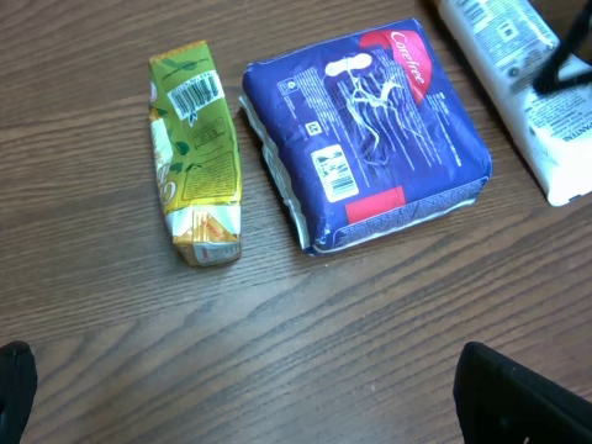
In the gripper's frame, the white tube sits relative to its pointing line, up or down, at 0.9 cm up.
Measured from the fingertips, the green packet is 17.0 cm away.
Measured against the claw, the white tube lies right.
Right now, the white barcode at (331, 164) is 16.6 cm from the gripper tips.
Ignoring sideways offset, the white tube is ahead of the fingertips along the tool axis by 21.5 cm.
